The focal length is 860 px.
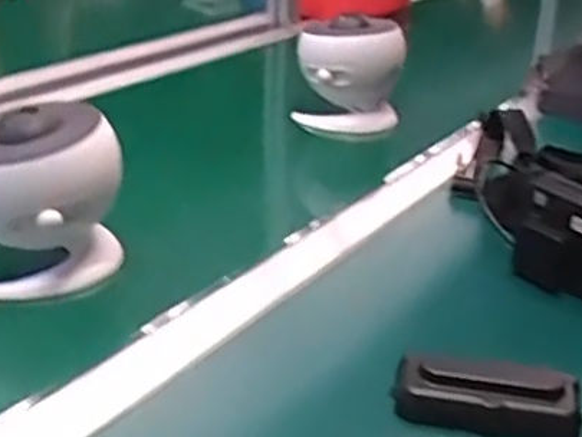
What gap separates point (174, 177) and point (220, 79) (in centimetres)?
26.7

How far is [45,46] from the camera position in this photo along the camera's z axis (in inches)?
80.01

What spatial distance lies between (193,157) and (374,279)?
102.3 centimetres

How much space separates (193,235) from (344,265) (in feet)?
3.775

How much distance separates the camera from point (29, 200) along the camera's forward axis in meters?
0.574

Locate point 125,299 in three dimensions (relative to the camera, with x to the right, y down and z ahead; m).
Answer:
(-0.343, 0.169, 1.806)

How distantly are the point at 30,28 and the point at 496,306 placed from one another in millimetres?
1599

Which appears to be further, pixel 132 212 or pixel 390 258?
pixel 132 212

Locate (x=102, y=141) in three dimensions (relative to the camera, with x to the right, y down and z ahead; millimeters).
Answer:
(-132, -54, 607)

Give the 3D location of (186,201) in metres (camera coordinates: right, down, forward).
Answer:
(-0.203, -0.032, 1.675)

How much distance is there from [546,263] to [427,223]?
0.115 meters

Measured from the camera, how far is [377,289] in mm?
621

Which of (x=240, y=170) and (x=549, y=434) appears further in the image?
(x=240, y=170)

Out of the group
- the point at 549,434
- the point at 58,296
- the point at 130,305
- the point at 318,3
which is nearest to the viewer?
the point at 549,434

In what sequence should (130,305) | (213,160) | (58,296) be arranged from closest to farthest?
(58,296) → (213,160) → (130,305)

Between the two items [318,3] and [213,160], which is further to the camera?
[213,160]

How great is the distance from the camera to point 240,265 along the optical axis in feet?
5.975

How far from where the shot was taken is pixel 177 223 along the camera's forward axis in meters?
1.704

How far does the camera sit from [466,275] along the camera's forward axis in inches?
26.22

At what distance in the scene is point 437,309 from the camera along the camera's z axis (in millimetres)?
628

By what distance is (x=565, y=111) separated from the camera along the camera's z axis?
0.964 meters

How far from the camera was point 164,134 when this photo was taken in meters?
1.546

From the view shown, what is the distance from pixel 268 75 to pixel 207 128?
174 mm
